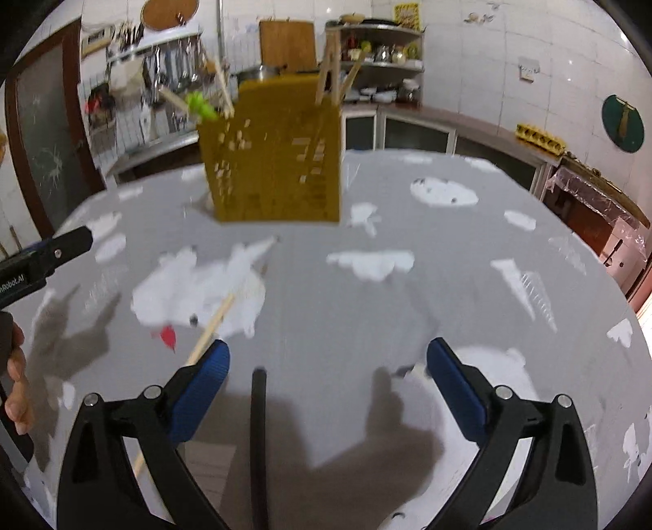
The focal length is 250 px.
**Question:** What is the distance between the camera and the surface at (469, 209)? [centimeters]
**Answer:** 30.0 centimeters

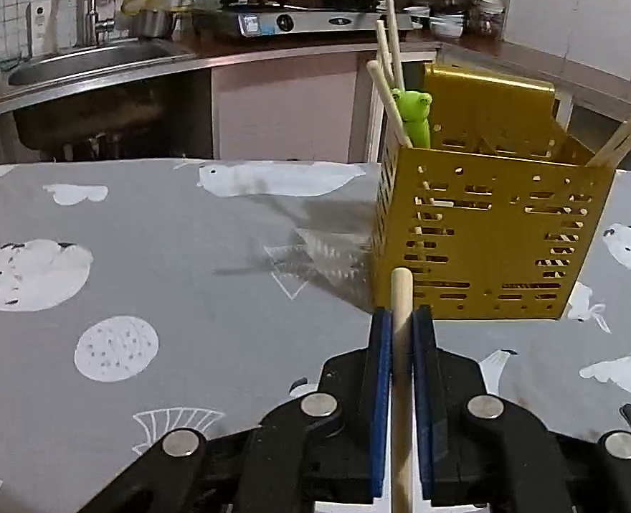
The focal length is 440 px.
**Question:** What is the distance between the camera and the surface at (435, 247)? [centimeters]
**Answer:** 27.8 centimeters

